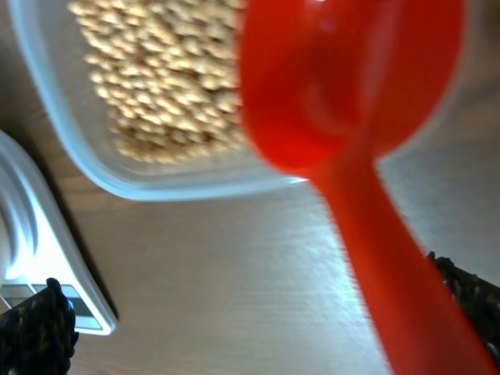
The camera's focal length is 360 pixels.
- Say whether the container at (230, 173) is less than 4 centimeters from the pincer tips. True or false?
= false
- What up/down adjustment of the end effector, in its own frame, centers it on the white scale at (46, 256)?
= down: 11.7 centimeters
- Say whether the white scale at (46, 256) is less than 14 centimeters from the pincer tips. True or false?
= false
